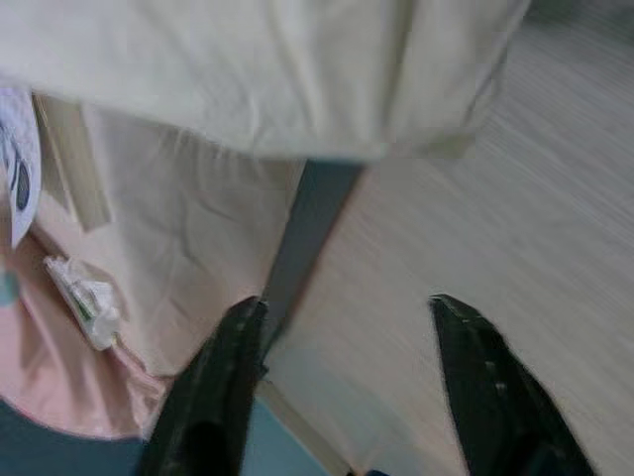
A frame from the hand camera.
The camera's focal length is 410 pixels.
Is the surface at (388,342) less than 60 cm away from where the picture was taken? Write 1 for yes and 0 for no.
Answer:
0
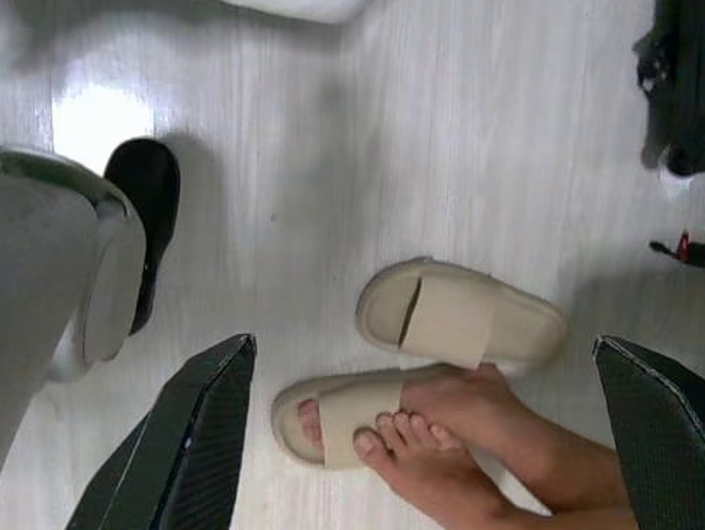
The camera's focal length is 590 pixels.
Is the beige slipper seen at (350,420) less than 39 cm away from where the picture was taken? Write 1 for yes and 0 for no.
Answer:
0
